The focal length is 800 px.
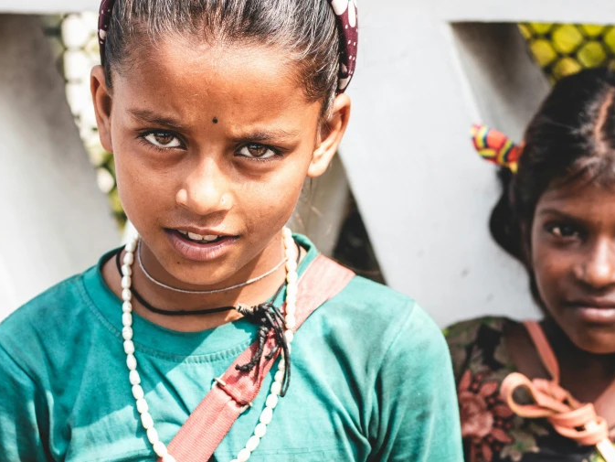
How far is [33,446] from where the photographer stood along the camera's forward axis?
153cm

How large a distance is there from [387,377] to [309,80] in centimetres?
56

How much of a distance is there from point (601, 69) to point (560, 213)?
16.7 inches

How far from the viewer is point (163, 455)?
142cm

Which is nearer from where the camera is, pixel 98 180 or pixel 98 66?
pixel 98 66

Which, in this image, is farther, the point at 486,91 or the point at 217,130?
the point at 486,91

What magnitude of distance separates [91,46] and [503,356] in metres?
1.95

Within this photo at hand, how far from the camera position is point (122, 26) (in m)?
1.33

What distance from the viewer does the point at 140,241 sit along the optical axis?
5.32ft

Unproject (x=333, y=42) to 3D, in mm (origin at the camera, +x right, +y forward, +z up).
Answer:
(45, 1391, 329)

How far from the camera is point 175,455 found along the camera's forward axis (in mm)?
1415

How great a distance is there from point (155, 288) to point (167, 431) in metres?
0.27

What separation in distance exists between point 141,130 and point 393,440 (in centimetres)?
73

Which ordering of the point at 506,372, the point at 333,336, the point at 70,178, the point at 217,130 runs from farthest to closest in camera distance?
the point at 70,178 → the point at 506,372 → the point at 333,336 → the point at 217,130

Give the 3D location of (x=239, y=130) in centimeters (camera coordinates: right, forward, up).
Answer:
(-11, 127, 16)

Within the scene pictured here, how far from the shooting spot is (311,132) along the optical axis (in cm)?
138

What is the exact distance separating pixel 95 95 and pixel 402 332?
71 centimetres

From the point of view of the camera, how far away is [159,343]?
1496 mm

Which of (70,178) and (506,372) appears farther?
(70,178)

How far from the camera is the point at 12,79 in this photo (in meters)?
2.53

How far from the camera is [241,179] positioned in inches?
51.9

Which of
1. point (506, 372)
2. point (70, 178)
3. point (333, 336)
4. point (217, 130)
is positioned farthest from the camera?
point (70, 178)

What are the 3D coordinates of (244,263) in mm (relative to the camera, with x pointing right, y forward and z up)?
(-112, 1417, -57)
